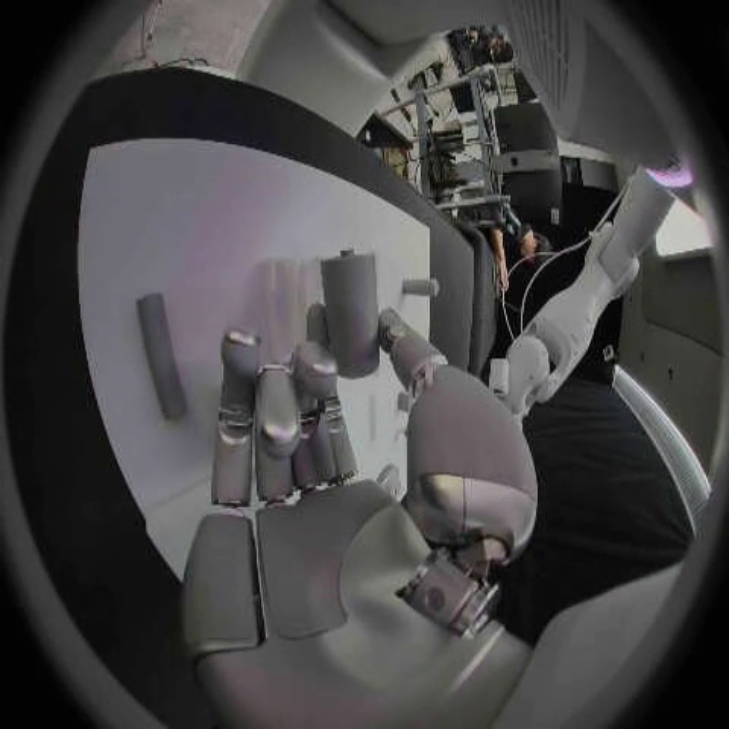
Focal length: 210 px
Please tell me the depth of the point at 365,234 as seen from the camera.
[A] 182 mm [B] 598 mm [C] 1084 mm [D] 330 mm
A
Please tell me the depth of the point at 283,269 as seen from the camera.
[A] 127 mm [B] 265 mm [C] 61 mm [D] 552 mm
A
Please tell me the depth of the point at 348,195 as seen from the camera.
[A] 330 mm [B] 161 mm
B
Please tell me the depth of the point at 347,403 as seen from the camera.
[A] 134 mm [B] 94 mm [C] 191 mm
C
